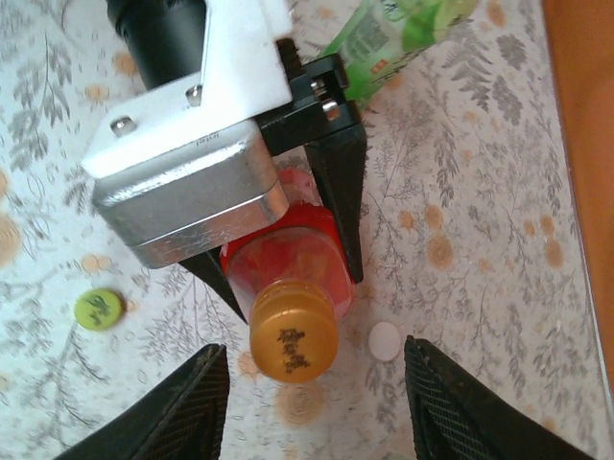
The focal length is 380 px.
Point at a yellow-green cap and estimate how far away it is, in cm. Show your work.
Location: (99, 309)
Edge pixels: (98, 288), (98, 330)
Span in the image = 330 - 288 = 42 px
Physical span ≈ 2.9 cm
Depth = focal length · physical span / span in the image = 380 · 2.9 / 42 = 26.2 cm
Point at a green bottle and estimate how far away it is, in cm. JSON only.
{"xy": [387, 33], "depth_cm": 26.6}
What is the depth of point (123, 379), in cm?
27.2
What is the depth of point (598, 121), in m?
0.558
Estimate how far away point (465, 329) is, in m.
0.416
